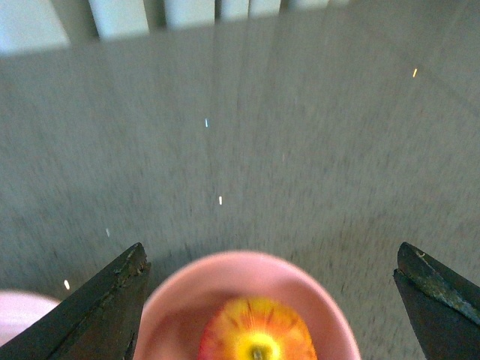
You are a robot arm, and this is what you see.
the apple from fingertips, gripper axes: Left 0.1 inches; down 3.0 inches; forward 0.9 inches.
